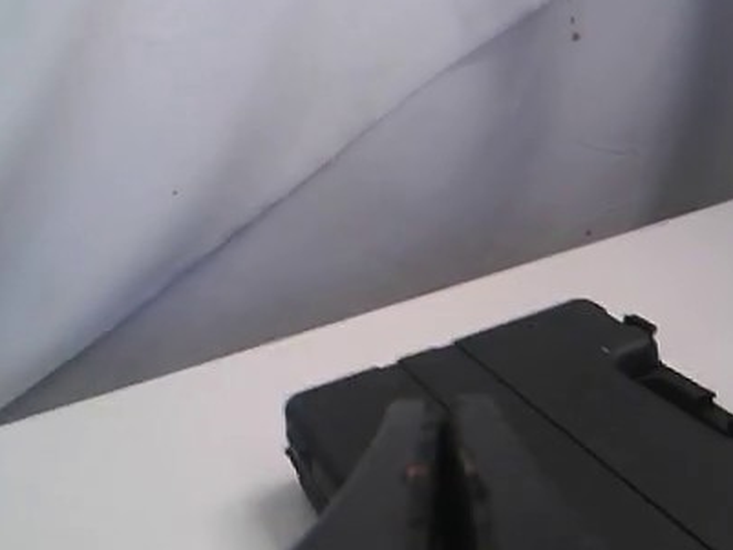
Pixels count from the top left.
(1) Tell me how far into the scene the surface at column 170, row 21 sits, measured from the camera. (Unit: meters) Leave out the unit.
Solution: 0.838
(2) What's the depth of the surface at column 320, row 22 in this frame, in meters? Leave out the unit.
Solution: 0.882
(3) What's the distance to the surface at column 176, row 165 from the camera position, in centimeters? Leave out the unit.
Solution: 87.6
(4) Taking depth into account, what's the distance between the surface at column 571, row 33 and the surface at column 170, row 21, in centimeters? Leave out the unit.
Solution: 42.3
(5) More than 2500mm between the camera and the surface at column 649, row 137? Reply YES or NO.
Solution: NO
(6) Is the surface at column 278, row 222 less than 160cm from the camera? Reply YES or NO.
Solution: YES
